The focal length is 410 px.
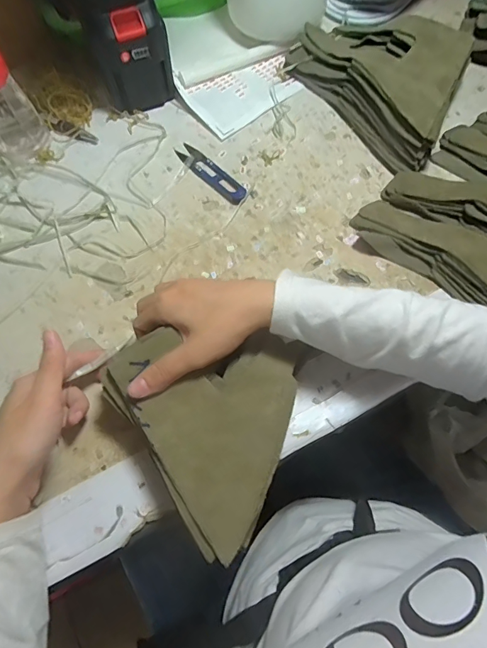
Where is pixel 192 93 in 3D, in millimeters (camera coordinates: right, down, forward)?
(-60, -273, 493)

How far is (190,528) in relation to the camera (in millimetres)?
278

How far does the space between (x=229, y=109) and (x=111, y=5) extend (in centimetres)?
15.0

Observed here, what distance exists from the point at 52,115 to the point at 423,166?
417mm

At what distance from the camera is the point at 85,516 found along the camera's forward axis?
32.4 cm

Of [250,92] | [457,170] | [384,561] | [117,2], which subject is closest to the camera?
[384,561]

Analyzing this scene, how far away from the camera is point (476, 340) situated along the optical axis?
288 mm

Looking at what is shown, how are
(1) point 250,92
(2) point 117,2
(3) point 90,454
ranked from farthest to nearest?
(1) point 250,92, (2) point 117,2, (3) point 90,454

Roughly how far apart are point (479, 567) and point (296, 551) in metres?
0.198

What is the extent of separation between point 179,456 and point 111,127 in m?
0.389

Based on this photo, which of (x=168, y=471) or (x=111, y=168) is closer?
(x=168, y=471)

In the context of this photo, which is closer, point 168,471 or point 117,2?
point 168,471

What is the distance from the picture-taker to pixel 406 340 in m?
0.293

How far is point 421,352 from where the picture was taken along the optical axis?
0.295 meters

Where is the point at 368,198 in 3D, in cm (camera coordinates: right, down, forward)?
(13.3, -13.3, 43.9)

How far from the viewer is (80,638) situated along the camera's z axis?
101.5cm

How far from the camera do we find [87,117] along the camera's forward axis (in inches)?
19.13

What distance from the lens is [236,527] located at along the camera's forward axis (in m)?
0.274

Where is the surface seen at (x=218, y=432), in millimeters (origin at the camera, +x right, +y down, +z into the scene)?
(-18, 76, 291)

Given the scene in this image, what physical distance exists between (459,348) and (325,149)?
11.15 inches

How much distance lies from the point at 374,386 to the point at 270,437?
0.115 metres

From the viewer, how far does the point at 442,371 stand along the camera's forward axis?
0.307 m
